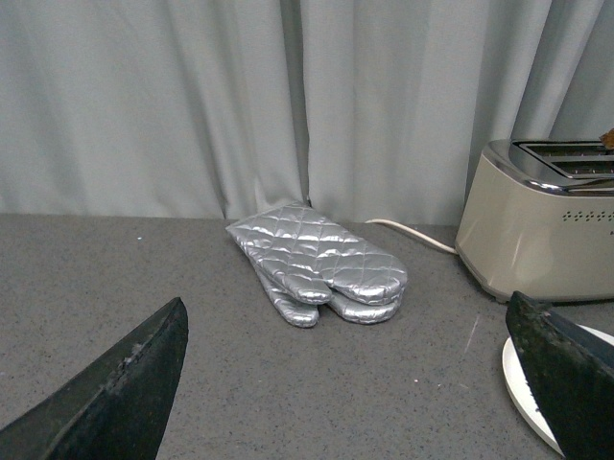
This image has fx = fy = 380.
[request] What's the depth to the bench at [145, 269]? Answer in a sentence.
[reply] The z-distance from the camera to the bench at [145, 269] is 56.0 cm.
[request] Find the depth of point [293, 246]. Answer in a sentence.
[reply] Relative to the camera, point [293, 246] sits at a depth of 56.6 cm.
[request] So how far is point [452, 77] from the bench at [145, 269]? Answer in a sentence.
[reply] The vector from point [452, 77] to the bench at [145, 269] has a length of 52.3 cm.
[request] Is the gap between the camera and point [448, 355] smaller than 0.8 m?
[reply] Yes.
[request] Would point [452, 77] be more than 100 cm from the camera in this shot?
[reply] No.
